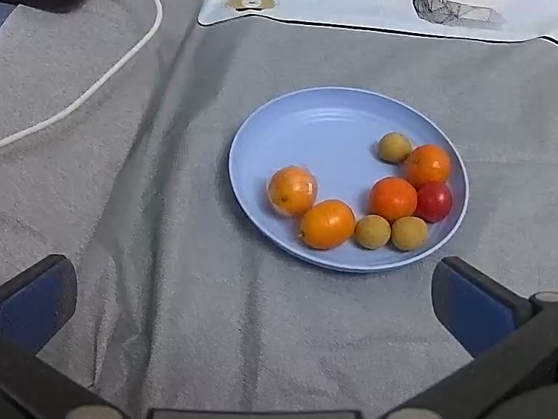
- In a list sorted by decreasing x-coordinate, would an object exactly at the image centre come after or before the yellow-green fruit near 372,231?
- after
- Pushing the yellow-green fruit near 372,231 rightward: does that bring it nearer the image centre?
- no
